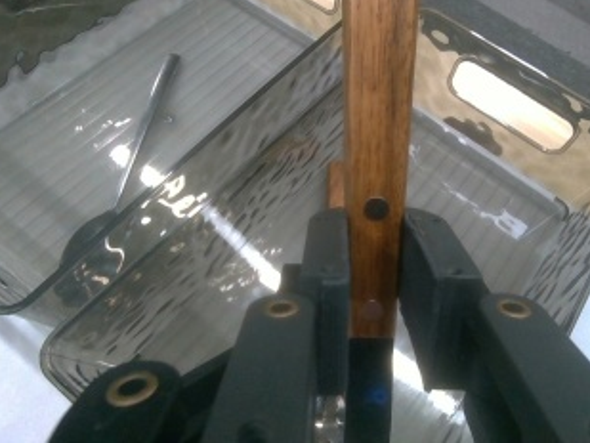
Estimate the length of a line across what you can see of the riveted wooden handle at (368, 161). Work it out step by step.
Actual span ≈ 1.3 cm
Endpoints: (344, 161), (407, 161)
Apparent span = 407 - 344 = 63 px
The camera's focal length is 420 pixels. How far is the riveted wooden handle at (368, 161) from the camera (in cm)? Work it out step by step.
Depth = focal length × actual span / apparent span = 420 × 1.3 / 63 = 8.7 cm
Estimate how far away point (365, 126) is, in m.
0.083
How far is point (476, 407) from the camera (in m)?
0.070
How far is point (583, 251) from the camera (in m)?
0.212
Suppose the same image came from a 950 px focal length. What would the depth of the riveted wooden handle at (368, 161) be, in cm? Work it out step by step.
Depth = focal length × actual span / apparent span = 950 × 1.3 / 63 = 19.6 cm
